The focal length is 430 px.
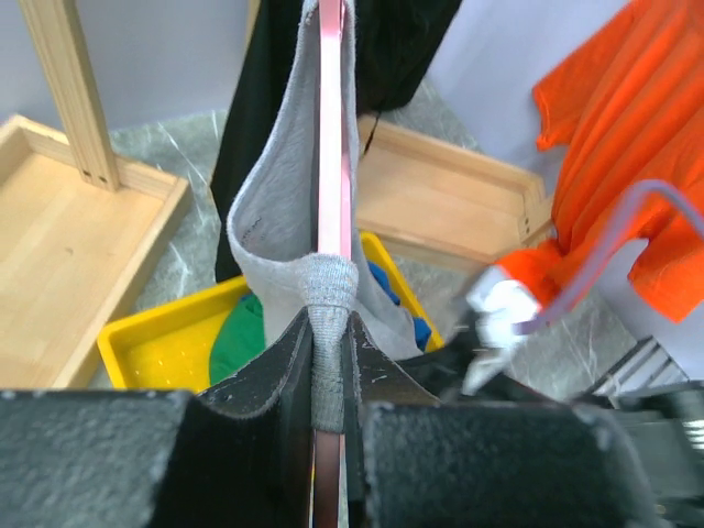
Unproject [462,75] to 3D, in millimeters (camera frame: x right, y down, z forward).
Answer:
(237, -404, 903)

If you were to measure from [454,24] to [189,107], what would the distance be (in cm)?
55.9

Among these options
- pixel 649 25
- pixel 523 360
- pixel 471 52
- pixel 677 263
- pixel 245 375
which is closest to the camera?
pixel 245 375

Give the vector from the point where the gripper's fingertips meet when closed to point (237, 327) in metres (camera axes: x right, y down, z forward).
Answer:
(-0.128, 0.054, 0.359)

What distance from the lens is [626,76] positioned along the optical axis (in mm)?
569

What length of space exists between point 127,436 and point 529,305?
289 mm

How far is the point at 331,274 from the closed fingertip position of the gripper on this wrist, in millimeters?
31

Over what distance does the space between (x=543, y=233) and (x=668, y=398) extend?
52.1 cm

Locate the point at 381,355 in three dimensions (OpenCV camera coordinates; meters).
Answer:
(0.007, 0.021, 0.100)

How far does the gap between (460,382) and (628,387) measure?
0.569 metres

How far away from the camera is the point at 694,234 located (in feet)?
1.474

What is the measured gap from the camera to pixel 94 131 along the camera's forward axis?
1.628 ft

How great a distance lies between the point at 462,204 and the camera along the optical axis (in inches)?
30.98

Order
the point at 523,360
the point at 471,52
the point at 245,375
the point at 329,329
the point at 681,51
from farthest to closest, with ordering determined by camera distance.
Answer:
the point at 471,52 → the point at 523,360 → the point at 681,51 → the point at 329,329 → the point at 245,375

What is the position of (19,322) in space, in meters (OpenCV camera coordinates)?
(-0.378, 0.064, 0.486)

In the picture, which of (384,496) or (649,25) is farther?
(649,25)

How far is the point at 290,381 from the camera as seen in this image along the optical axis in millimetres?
84

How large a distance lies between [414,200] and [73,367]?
55.3 cm

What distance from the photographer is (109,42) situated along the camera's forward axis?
54.7 centimetres

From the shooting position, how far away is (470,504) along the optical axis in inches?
1.13

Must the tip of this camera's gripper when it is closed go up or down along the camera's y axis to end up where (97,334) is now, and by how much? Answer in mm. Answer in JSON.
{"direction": "down", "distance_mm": 56}

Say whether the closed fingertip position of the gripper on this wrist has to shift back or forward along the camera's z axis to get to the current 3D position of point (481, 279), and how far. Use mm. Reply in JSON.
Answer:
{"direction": "forward", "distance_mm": 138}

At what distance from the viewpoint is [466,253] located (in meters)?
0.674

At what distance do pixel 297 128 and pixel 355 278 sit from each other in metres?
0.110

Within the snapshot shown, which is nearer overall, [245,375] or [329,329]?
[245,375]

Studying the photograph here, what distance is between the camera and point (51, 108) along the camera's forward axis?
0.574 meters

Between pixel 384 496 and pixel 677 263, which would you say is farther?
pixel 677 263
